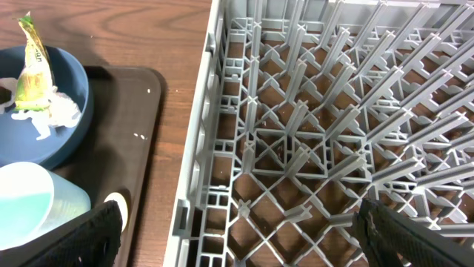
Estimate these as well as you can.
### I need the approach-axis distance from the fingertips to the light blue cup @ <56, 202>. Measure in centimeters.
It's 10.0 centimeters.

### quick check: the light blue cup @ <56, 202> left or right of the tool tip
Left for the light blue cup @ <56, 202>.

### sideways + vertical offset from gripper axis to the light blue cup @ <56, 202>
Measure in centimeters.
In the gripper frame, pointing the fingers straight at the light blue cup @ <56, 202> calls for a shift of 16.5 centimeters left and 7.9 centimeters down.

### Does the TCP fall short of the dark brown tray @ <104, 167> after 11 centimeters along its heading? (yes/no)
yes

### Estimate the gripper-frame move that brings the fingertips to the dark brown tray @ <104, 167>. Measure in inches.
It's 6.8 inches left, 4.0 inches down and 7.6 inches forward.

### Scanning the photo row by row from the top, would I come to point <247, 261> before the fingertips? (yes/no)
No.

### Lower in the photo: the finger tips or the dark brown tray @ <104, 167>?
The finger tips are lower in the photo.

